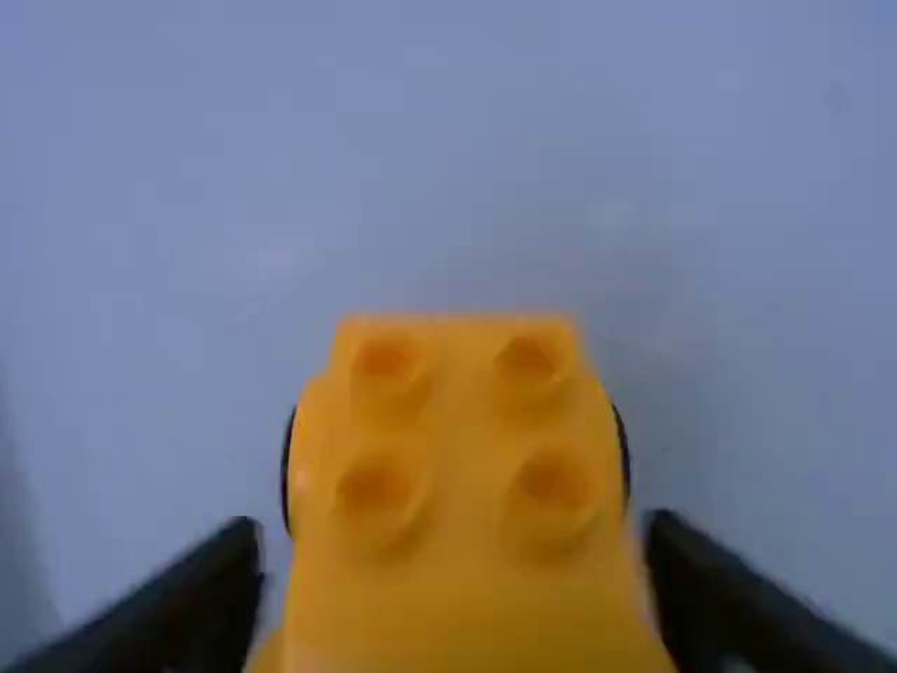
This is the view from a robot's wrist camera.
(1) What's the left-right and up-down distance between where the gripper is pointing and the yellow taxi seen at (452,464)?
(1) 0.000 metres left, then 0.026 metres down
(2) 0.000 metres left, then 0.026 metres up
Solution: (2) 0.000 metres left, then 0.026 metres up
